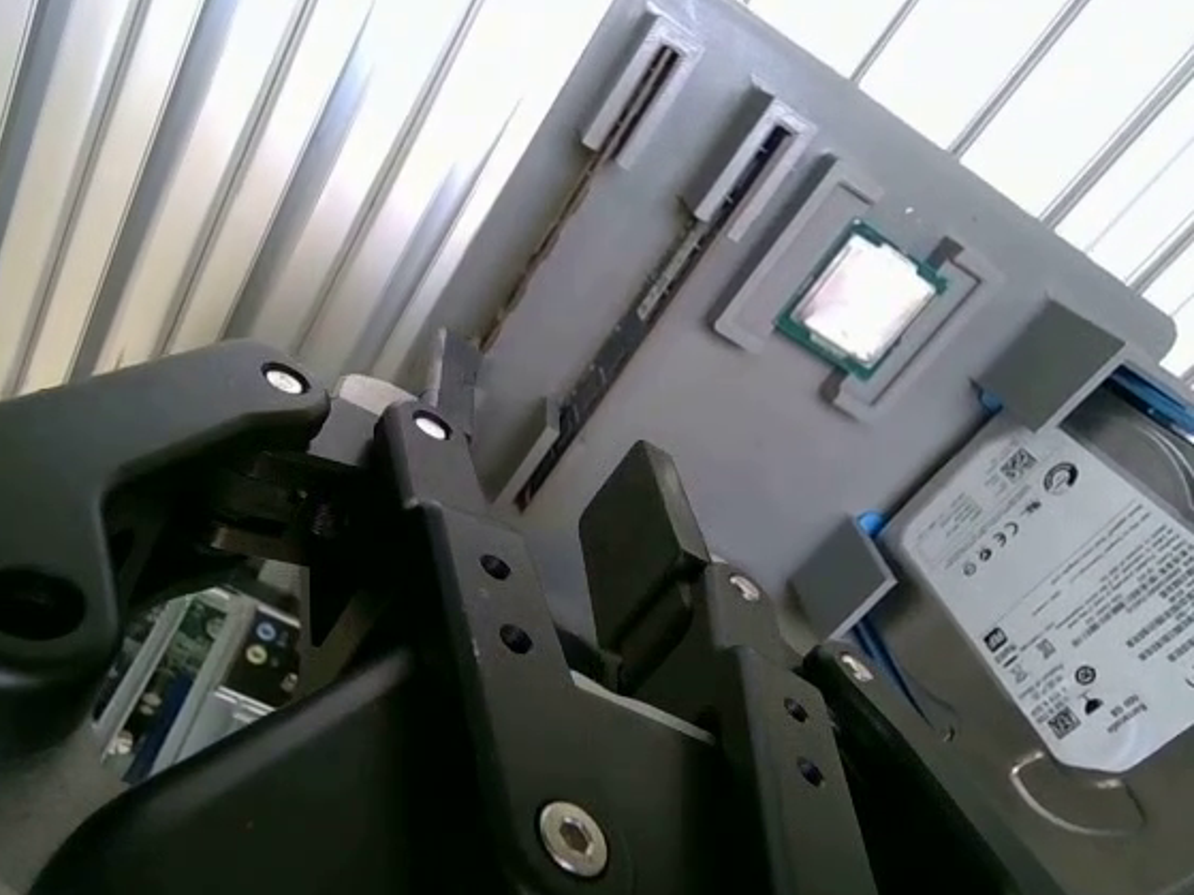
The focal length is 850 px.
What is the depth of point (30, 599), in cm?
6.3
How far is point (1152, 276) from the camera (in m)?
0.26
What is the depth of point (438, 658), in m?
0.08
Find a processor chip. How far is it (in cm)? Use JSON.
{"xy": [868, 291], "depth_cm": 24.8}
